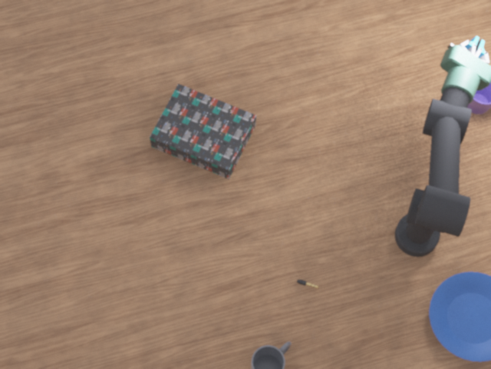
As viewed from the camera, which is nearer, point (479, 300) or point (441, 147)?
point (441, 147)

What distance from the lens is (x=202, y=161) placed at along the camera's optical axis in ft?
7.65

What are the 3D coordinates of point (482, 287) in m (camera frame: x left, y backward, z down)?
(-0.552, -2.252, 0.239)

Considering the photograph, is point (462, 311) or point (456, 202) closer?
point (456, 202)

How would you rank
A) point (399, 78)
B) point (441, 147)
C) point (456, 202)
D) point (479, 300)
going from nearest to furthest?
point (456, 202), point (441, 147), point (479, 300), point (399, 78)

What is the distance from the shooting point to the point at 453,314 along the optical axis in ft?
7.33

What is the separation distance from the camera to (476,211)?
2.33 meters

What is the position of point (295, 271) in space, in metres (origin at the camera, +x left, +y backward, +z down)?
(-0.118, -2.274, 0.205)

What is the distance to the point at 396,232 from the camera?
2.28 meters

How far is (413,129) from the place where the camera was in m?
2.42

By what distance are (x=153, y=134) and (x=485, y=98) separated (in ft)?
2.77

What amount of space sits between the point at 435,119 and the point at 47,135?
962 mm

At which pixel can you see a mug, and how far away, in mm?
[270,357], 2192 mm

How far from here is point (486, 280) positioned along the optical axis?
225.0 centimetres

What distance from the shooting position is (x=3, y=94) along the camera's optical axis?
244.5cm

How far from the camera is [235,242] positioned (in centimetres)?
230.0

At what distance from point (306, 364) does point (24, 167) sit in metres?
0.83

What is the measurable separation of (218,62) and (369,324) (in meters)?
0.77
